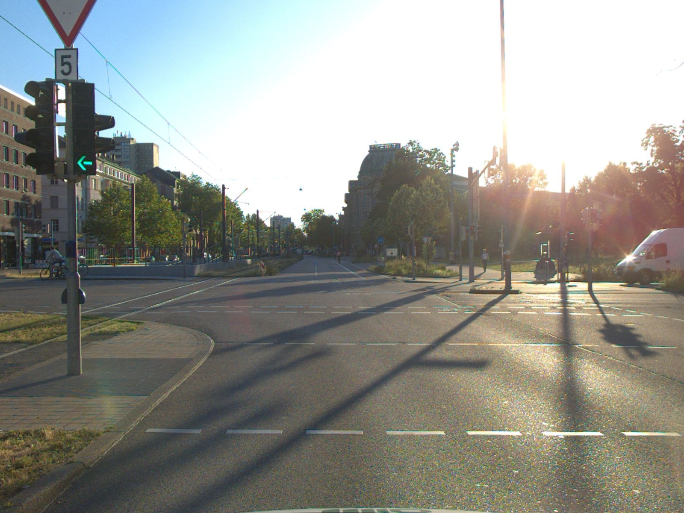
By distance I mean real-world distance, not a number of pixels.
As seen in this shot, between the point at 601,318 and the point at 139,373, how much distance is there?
11989 millimetres

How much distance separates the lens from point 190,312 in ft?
58.5

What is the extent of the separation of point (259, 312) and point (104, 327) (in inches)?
167

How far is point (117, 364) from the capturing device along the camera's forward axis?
9.50 m

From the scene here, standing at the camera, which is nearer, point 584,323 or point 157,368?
point 157,368

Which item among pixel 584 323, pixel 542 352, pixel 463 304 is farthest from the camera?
pixel 463 304

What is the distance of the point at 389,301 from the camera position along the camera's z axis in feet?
71.5

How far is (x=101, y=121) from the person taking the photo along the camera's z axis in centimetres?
850

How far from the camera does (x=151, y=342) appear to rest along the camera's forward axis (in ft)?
38.7

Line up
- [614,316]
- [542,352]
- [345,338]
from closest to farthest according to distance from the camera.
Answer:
1. [542,352]
2. [345,338]
3. [614,316]

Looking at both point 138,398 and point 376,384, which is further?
point 376,384

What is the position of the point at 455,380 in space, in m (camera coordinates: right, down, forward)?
(1.39, 1.45, 8.50)

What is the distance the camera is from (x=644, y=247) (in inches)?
1420

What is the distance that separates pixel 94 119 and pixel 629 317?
13872 millimetres

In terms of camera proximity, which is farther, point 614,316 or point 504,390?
point 614,316

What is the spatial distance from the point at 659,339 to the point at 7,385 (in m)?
11.0

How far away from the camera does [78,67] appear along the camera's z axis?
8.53m

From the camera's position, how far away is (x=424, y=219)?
181 feet

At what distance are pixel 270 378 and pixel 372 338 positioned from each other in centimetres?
420

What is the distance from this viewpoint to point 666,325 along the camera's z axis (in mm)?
15567

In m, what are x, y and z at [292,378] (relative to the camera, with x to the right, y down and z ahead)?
(-0.61, 1.45, 8.62)

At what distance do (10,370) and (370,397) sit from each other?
196 inches

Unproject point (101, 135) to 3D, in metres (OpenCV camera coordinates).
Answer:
(-3.09, -1.49, 8.87)
